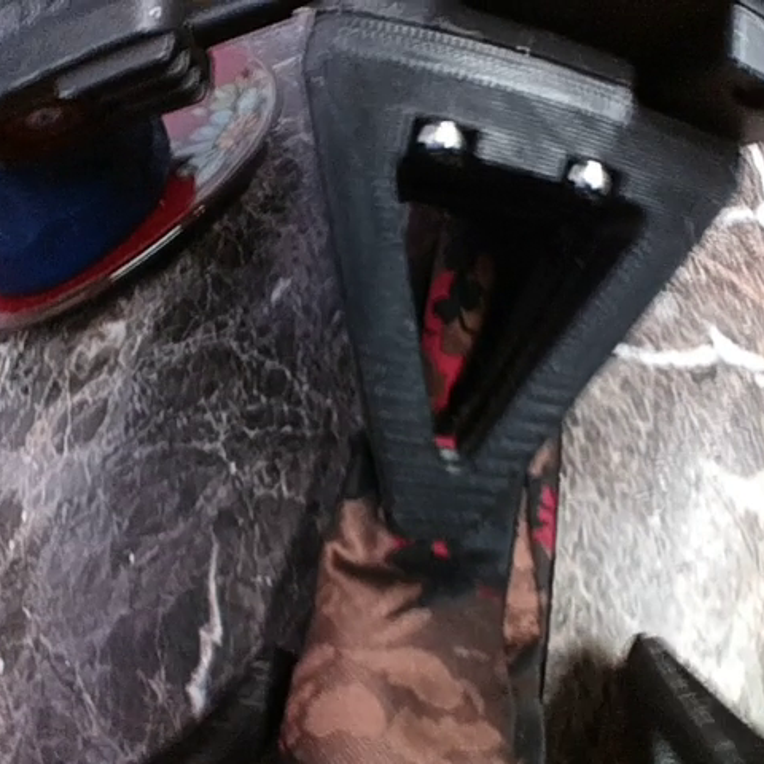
1. How much more must the gripper move forward for its fingers to be level with the saucer near (214, 144)? (in cm) No need to be exact. Just the number.
12
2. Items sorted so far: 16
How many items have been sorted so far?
16 items
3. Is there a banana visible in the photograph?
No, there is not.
4. in gripper-cam coordinates, is the saucer near (214, 144) an up move or a down move?
up
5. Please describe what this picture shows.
A black, ridged gripper part with a triangular opening is seen above a brown, black and red patterned item on a marble-patterned surface, with part of a red-rimmed floral dish holding something dark blue at the upper left.
